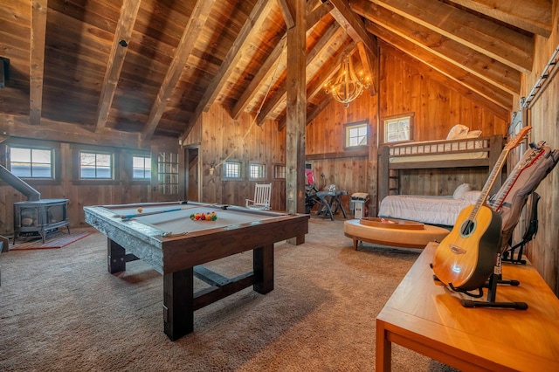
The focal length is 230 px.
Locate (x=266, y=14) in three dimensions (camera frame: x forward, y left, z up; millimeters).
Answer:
(3854, 208, 2822)

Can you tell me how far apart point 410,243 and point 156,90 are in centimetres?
521

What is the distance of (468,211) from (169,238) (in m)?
1.69

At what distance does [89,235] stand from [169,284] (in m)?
3.82

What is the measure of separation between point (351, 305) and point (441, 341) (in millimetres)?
1158

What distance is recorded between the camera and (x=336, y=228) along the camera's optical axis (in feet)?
16.8

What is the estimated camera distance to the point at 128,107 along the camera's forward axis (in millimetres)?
4820

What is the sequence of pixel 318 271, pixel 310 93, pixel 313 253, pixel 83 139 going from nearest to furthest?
1. pixel 318 271
2. pixel 313 253
3. pixel 83 139
4. pixel 310 93

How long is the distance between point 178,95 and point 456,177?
6450 mm

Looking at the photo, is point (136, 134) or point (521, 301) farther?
point (136, 134)

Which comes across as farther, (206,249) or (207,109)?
(207,109)

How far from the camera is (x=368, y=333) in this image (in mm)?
1588

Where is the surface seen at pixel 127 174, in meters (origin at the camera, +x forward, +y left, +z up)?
(5.35, 3.48, 0.27)

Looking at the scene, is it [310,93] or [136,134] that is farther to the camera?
[310,93]

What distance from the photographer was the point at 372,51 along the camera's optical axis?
19.2ft

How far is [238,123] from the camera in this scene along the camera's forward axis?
6.48 metres

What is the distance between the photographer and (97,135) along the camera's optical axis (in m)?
4.82

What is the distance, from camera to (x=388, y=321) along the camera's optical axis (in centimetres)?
98

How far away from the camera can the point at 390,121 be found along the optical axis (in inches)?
247

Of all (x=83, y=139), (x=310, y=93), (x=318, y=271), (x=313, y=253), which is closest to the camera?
(x=318, y=271)

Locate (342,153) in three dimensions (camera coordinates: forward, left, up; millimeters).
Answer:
(6984, -1887, 976)

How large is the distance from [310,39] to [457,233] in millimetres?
5376

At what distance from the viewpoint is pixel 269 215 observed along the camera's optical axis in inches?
87.6
